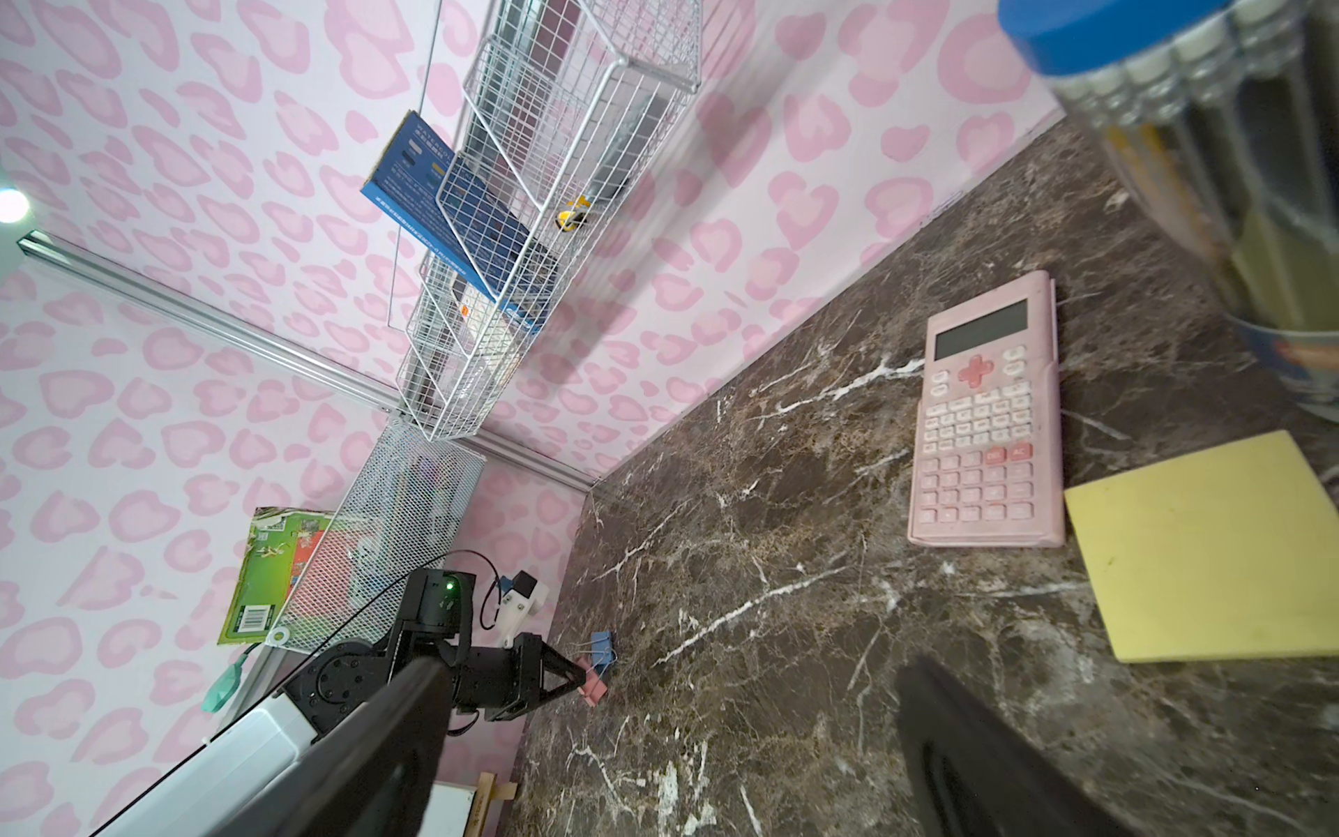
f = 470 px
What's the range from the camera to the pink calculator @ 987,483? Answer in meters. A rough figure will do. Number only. 0.27
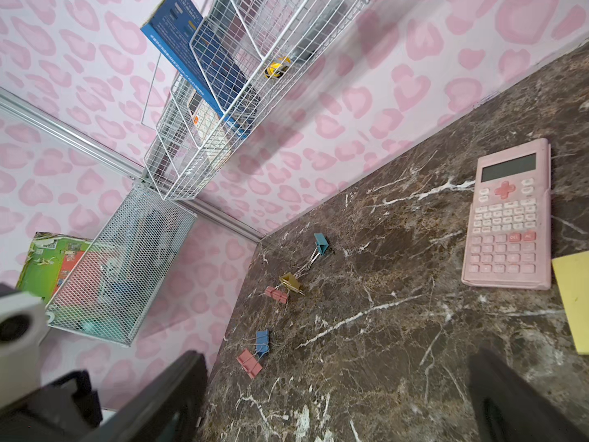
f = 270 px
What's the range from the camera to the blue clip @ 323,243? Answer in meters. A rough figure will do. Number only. 0.59
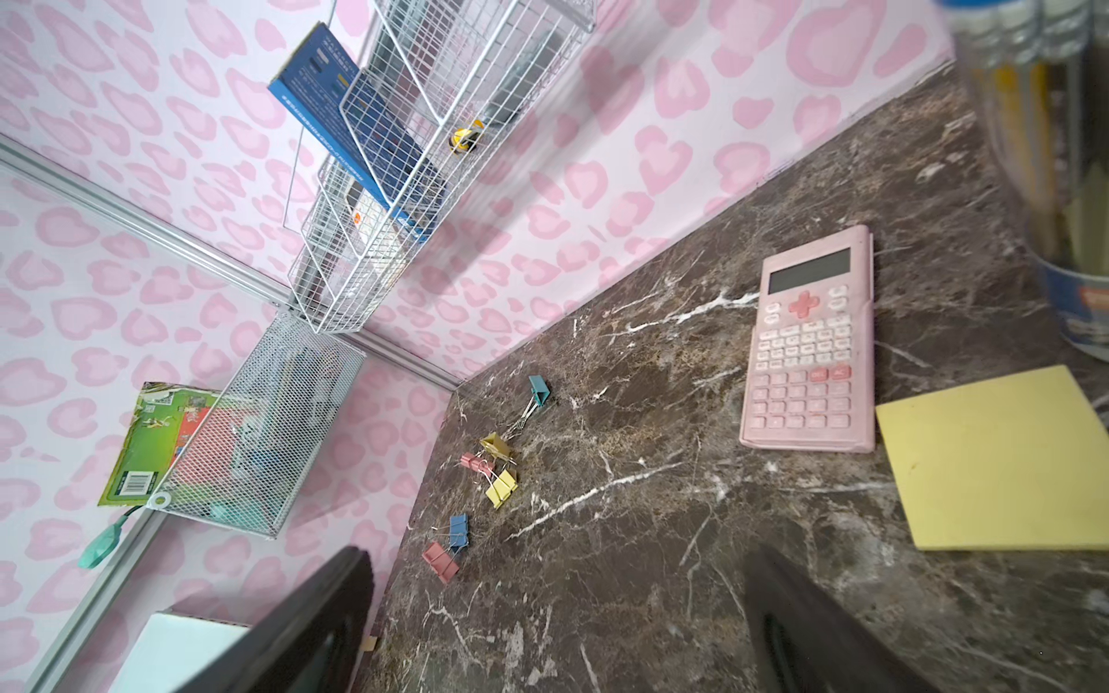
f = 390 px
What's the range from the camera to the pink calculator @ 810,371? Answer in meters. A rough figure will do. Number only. 0.27
